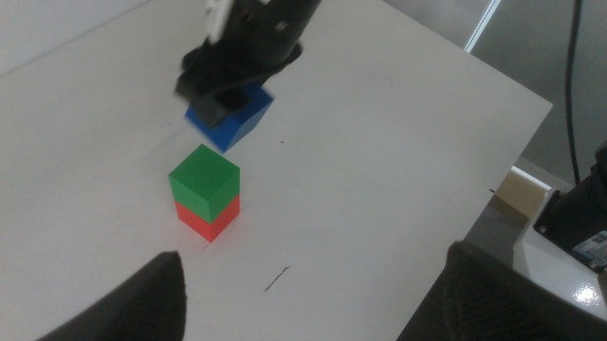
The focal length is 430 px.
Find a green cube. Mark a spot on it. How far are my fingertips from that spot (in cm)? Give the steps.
Where the fingertips would meet: at (321, 275), depth ~ 11.9 cm
Green cube: at (205, 178), depth ~ 41.7 cm
Ahead = object depth - fingertip depth = 41.7 - 11.9 = 29.8 cm
Right of the fingertips ~ -10.4 cm
Down from the fingertips ~ -2.3 cm
Distance = sqrt(ahead**2 + right**2 + down**2) = sqrt(29.8**2 + (-10.4)**2 + (-2.3)**2) = 31.6 cm
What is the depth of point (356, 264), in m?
0.506
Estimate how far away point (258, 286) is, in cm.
48.3
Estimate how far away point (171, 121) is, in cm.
60.1
